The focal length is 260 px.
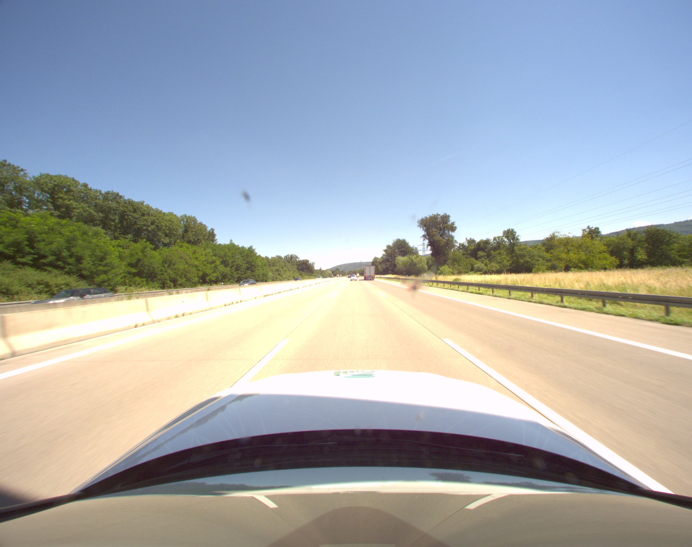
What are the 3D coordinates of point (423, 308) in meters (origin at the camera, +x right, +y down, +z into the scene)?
(3.14, 1.56, 11.24)

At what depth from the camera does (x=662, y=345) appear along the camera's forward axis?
5.21 meters

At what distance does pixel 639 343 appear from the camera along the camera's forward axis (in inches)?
211

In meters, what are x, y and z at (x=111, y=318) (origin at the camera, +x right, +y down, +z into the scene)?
(-6.86, 1.32, 7.44)

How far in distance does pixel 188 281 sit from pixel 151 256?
1026 cm

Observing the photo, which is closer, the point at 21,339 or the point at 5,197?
the point at 21,339

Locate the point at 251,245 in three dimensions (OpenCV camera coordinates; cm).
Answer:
(-2797, -729, 7274)

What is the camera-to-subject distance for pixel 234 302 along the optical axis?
47.8 ft

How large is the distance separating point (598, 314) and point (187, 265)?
52287 millimetres

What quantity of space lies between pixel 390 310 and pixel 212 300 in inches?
339

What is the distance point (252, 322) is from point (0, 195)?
7900 cm

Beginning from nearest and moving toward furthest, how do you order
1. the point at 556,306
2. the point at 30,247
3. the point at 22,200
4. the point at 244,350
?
the point at 244,350, the point at 556,306, the point at 30,247, the point at 22,200

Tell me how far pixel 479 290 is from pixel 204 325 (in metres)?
17.9

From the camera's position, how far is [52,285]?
2511 centimetres

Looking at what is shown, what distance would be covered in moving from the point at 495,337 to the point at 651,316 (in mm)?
6227

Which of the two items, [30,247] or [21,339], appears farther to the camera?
[30,247]

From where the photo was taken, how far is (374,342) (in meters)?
5.66

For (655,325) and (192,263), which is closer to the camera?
(655,325)

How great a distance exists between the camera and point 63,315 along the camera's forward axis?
624cm

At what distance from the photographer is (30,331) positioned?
5565 millimetres

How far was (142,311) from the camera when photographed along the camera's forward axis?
8.53m

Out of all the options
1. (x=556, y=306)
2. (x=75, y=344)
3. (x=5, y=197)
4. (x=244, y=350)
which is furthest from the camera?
(x=5, y=197)

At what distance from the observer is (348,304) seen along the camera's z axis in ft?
43.3
